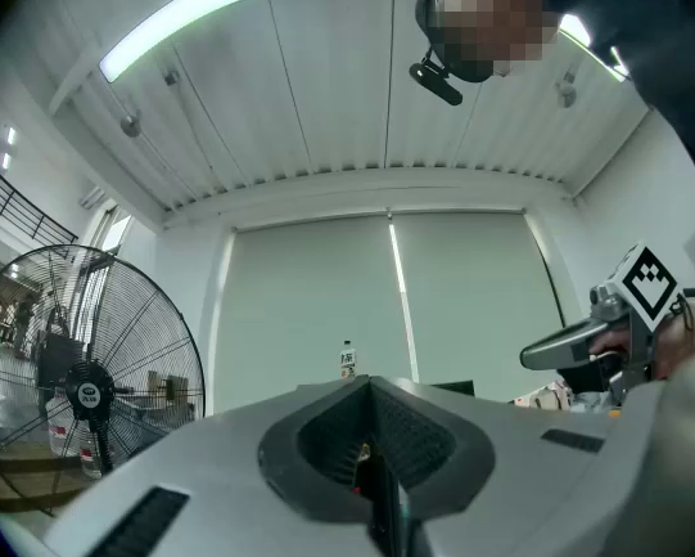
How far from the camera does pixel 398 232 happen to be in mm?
2005

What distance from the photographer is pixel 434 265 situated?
1793 mm

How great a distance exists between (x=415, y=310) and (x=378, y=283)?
43.0 centimetres

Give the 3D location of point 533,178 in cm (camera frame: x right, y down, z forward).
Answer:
(249.1, -138.9, 176.2)

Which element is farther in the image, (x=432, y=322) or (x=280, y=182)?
(x=280, y=182)

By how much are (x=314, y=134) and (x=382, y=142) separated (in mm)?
684

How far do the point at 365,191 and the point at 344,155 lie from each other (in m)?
0.448

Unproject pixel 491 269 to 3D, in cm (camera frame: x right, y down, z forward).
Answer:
(147.9, -9.4, 168.5)

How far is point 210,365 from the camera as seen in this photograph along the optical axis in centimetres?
165.5

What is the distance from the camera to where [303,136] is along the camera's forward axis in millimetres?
1666

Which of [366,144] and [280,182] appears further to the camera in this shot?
[280,182]

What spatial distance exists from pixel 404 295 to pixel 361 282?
42.0 cm

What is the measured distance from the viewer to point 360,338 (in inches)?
64.85

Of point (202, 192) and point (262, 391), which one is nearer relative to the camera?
point (262, 391)

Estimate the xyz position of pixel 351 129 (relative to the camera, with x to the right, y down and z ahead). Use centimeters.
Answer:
(0.8, -143.3, 159.5)

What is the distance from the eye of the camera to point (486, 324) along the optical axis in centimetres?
149.4

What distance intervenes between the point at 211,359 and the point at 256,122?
2337 millimetres

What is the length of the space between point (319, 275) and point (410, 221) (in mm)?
1157

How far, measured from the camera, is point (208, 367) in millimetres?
1635

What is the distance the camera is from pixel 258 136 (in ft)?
5.329

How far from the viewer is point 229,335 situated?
182.2 centimetres
